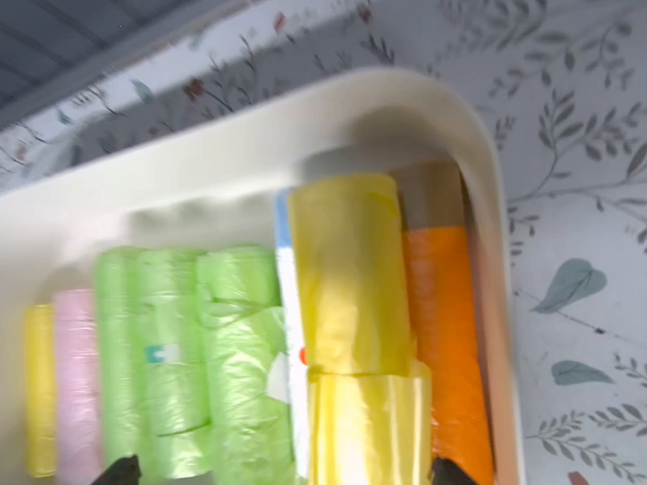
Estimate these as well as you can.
Prompt: To slide the light green roll near <164, 268> toward the centre of the photo, which side of it should I push, left or right?
1: left
2: right
Response: 1

Prompt: To push the yellow roll near <39, 316> toward the light green roll near <164, 268>, should I put my hand on the left or right side of the yellow roll near <39, 316>, as seen from the camera?
1: right
2: left
Response: 2

Prompt: If someone crossed the yellow roll near <39, 316> over to the gripper's opposite side, would it move left or right as seen by the camera?
1: left
2: right
Response: 2

